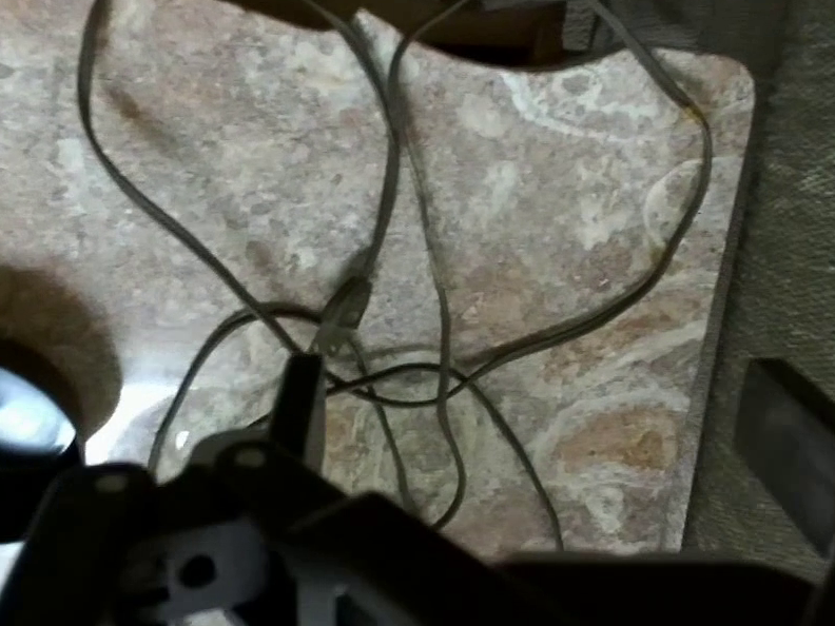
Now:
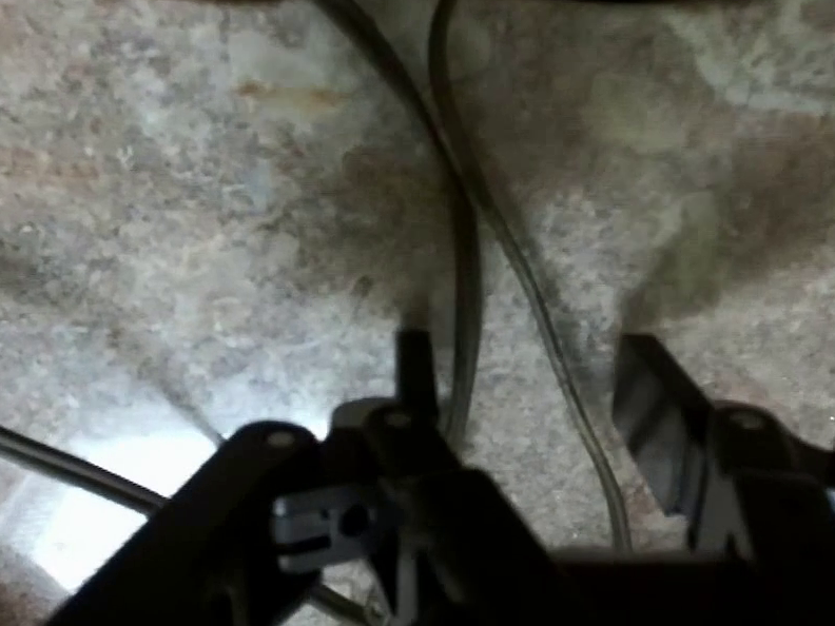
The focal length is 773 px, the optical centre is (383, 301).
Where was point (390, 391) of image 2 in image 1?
[341, 239]
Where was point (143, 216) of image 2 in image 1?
[236, 123]
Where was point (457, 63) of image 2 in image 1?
[402, 76]
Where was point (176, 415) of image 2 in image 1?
[228, 232]
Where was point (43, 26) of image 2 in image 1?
[211, 22]
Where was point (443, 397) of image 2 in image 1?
[366, 246]
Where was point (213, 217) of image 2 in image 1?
[270, 129]
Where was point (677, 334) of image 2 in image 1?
[488, 233]
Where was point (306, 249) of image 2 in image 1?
[312, 154]
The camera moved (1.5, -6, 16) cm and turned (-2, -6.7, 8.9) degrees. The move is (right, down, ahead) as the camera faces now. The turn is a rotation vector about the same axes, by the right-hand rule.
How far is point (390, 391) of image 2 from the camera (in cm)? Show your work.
Match in image 1: (341, 239)
Lens distortion: small
Without the rotation = (341, 239) rotated by (2, 6.7, -8.9) degrees = (420, 212)
Shift in y = 212 − 391 = -179 px
Pixels from centre = 212 − 301 = -89 px
Depth = (focal length × move down − pixels from centre × move ahead) ÷ shift = (773 × (-6) − (-89) × 16) ÷ (-179) = (-4638 − (-1424)) ÷ (-179) = -3214 ÷ (-179) = 18.0 cm
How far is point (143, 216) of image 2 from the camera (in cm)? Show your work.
Match in image 1: (236, 123)
Lens distortion: small
Without the rotation = (236, 123) rotated by (2, 6.7, -8.9) degrees = (299, 116)
Shift in x = 299 − 143 = 156 px
Pixels from centre = 299 − 383 = -84 px
Depth = (focal length × move right − pixels from centre × move ahead) ÷ shift = (773 × 1.5 − (-84) × 16) ÷ 156 = (1159.5 − (-1344)) ÷ 156 = 2503.5 ÷ 156 = 16.0 cm
